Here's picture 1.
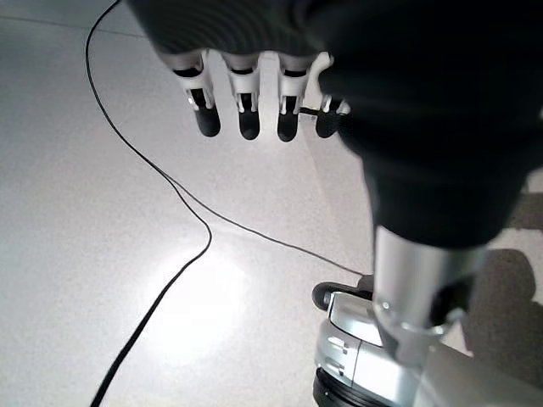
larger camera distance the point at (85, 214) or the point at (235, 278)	The point at (85, 214).
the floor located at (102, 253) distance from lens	66.3 centimetres.
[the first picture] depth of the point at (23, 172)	77.3 centimetres.
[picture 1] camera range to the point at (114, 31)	88.0 centimetres.
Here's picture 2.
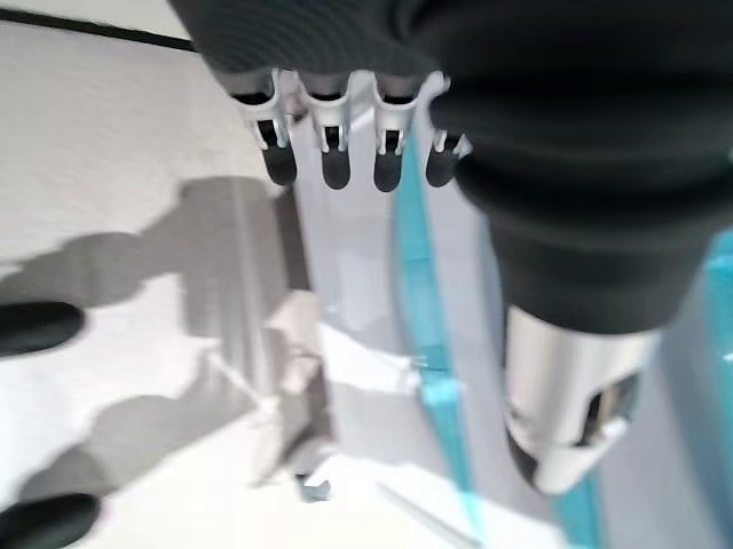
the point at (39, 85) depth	49.8 centimetres.
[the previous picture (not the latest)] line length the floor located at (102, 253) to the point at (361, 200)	65.1 centimetres.
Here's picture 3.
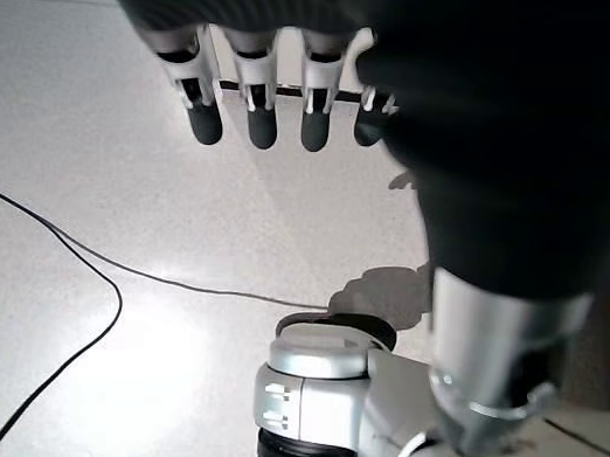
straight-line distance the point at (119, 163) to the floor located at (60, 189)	11.2 centimetres.
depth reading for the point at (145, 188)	64.6 centimetres.
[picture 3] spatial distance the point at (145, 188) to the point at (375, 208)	41.5 centimetres.
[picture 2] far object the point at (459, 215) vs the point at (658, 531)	The point at (459, 215).
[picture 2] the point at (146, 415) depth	52.5 centimetres.
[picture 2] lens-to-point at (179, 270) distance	56.5 centimetres.
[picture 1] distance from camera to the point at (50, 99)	84.4 centimetres.
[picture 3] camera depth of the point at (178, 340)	57.2 centimetres.
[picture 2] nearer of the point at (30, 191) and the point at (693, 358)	The point at (693, 358).
